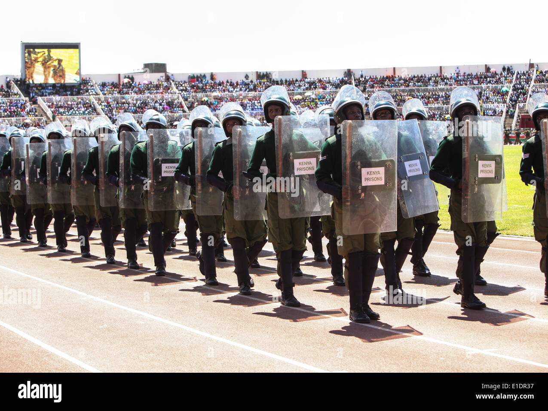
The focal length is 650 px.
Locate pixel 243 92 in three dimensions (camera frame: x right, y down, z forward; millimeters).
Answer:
(-2991, -11218, 64822)

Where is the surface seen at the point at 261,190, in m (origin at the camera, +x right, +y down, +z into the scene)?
(-0.16, -0.18, 8.03)

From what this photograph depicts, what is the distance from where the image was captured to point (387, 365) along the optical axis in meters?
5.19

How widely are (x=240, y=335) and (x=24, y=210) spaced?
10.4 m

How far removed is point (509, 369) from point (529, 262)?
5715 millimetres

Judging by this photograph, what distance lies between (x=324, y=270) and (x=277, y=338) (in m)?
4.18

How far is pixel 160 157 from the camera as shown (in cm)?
996

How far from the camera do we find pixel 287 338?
6.14 metres

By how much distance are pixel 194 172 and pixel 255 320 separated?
305cm

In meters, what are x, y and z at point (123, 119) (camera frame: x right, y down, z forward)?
(-2.69, -1.53, 11.65)

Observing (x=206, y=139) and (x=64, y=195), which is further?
(x=64, y=195)

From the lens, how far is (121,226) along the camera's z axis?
11445 millimetres

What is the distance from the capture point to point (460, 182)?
7318 millimetres

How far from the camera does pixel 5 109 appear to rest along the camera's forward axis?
2168 inches

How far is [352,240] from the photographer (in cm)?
657

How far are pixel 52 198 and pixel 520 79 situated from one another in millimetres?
59170

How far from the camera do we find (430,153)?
9.78 meters

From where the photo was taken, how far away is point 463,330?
628cm

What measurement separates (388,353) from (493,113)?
2189 inches
